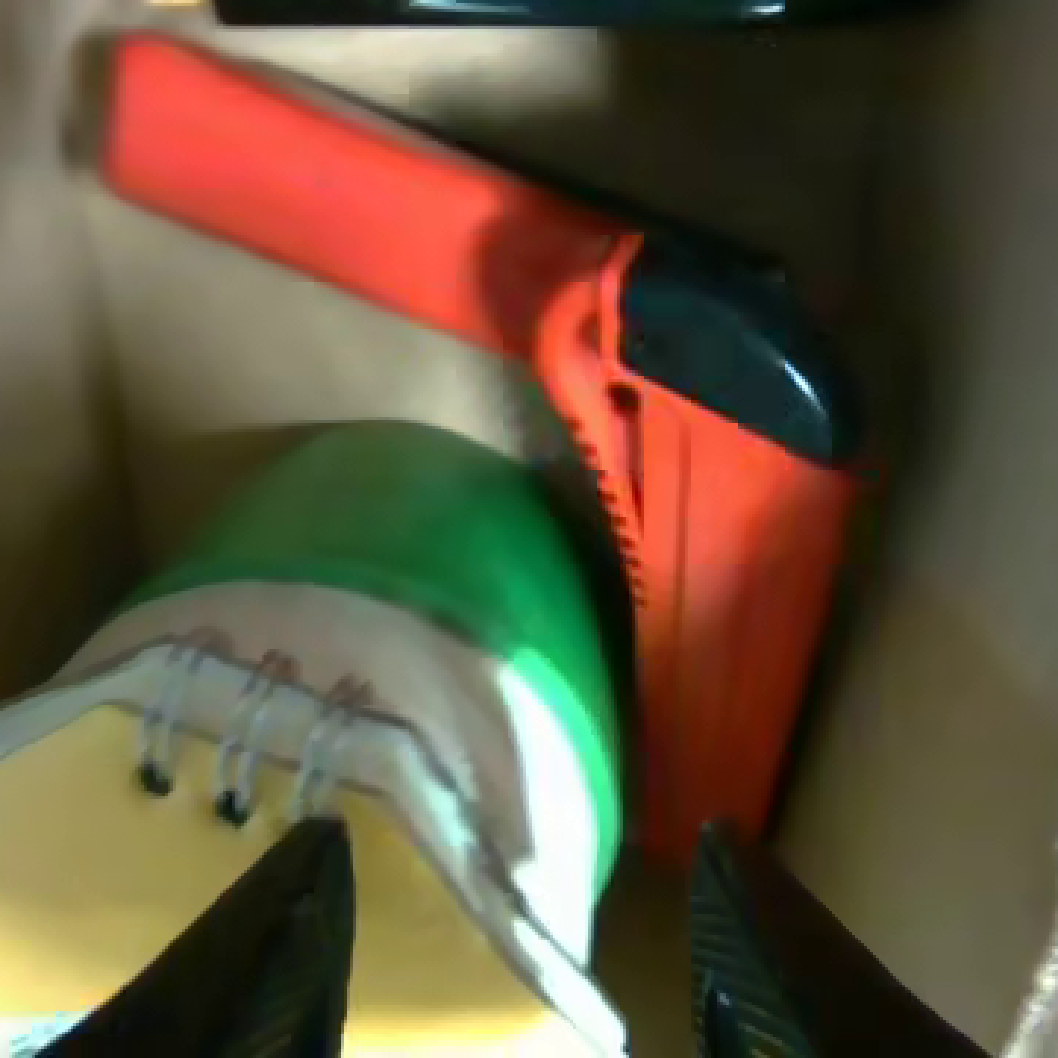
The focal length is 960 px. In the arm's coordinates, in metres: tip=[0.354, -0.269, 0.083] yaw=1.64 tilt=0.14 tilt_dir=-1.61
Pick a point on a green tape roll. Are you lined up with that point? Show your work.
Green tape roll: pixel (448, 545)
Going straight down, the gripper lands at: (534, 686)
Offset right in the picture ~ -0.015 m
Offset up in the picture ~ 0.010 m
Picture right, in the arm's axes = (cos(yaw), sin(yaw)) = (cos(1.64), sin(1.64)) = (-0.069, 0.998)
Picture up, in the arm's axes = (-sin(yaw), cos(yaw)) = (-0.998, -0.069)
Move = offset right * picture right + offset up * picture up = -0.015 * (-0.069, 0.998) + 0.010 * (-0.998, -0.069) = (-0.009, -0.016) m
New position = tip + move = (0.354, -0.269) + (-0.009, -0.016) = (0.345, -0.285) m
Length of the move = sqrt((-0.009)**2 + (-0.016)**2) = 0.018 m
Lined up (within 0.02 m)? 0.018 < 0.02, so yes
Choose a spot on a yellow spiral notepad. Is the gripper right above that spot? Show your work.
Yellow spiral notepad: pixel (36, 886)
Going straight down, the gripper lands at: (534, 686)
Offset right in the picture ~ -0.052 m
Offset up in the picture ~ -0.010 m
Picture right, in the arm's axes = (cos(yaw), sin(yaw)) = (cos(1.64), sin(1.64)) = (-0.069, 0.998)
Picture up, in the arm's axes = (-sin(yaw), cos(yaw)) = (-0.998, -0.069)
Move = offset right * picture right + offset up * picture up = -0.052 * (-0.069, 0.998) + (-0.010) * (-0.998, -0.069) = (0.014, -0.051) m
New position = tip + move = (0.354, -0.269) + (0.014, -0.051) = (0.368, -0.320) m
Length of the move = sqrt(0.014**2 + (-0.051)**2) = 0.053 m
Lined up (within 0.02 m)? 0.053 >= 0.02, so no
